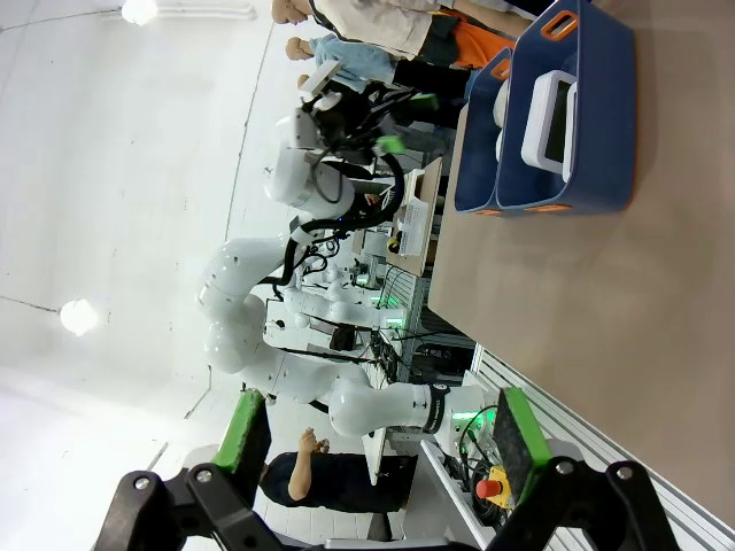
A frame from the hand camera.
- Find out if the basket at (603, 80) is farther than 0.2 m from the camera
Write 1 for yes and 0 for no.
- 1
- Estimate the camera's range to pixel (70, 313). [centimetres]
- About 372.5 cm.
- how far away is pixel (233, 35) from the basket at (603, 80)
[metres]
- About 4.649 m.
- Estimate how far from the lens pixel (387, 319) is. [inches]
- About 90.3 in.
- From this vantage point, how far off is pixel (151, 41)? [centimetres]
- About 364.7 cm.
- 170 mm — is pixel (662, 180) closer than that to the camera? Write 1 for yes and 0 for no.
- 0
